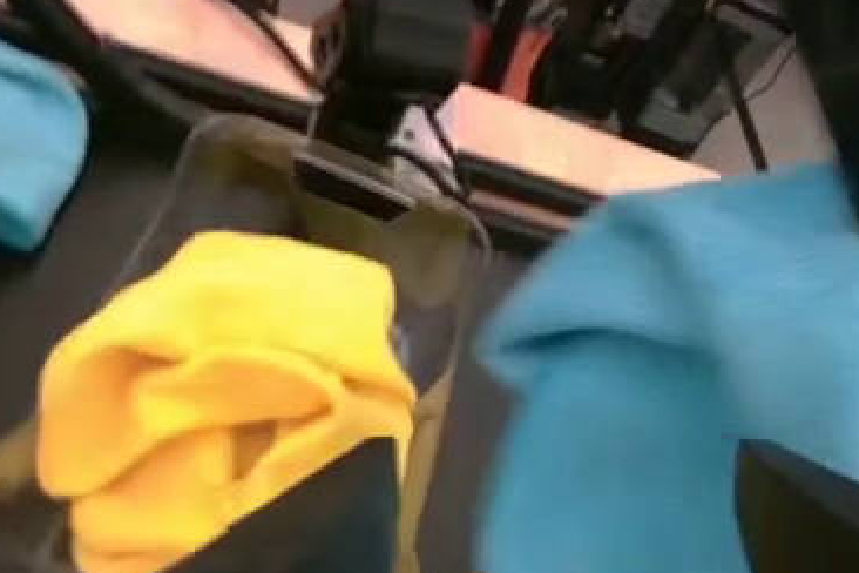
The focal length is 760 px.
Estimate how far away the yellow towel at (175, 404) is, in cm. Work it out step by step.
Real size ≈ 17.3 cm
Endpoints: (37, 466), (393, 307)
Apparent size = √((393 - 37)² + (466 - 307)²) = 390 px
Depth = focal length × real size / apparent size = 760 × 17.3 / 390 = 33.7 cm
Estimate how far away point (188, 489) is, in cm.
32.4
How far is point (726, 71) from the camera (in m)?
2.247
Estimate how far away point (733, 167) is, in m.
2.549
